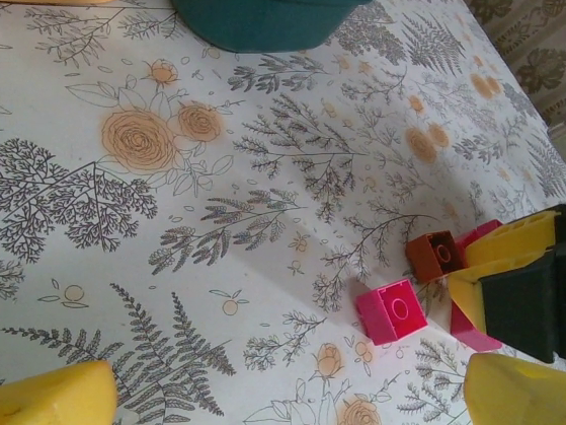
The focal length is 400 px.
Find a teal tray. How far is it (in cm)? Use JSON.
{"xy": [239, 19], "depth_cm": 24.9}
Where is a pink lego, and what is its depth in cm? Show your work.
Pixel: (390, 310)
Endpoints: (363, 324), (417, 300)
Apparent span = √((417 − 363)² + (324 − 300)²) = 59 px
Physical span ≈ 3.7 cm
Depth = focal length × physical span / apparent span = 400 × 3.7 / 59 = 25.1 cm
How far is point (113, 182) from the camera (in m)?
0.199
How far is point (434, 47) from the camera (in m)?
0.480
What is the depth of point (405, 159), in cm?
34.5
